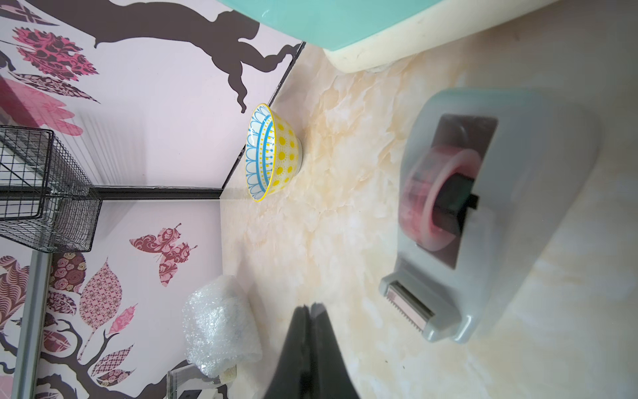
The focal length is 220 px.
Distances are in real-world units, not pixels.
- the point at 158,293 distance from the point at 323,242: 71 cm
- the point at 327,152 distance from the point at 390,47: 12 cm
- the point at 190,106 distance from the point at 411,311: 51 cm
- measured depth of the point at 158,293: 70 cm
- the point at 411,311 camera depth: 12 cm
- the point at 390,47 distance from viewpoint: 15 cm
- camera proximity the point at 323,242 vs the point at 190,106: the point at 323,242
- the point at 327,152 depth from viewpoint: 26 cm
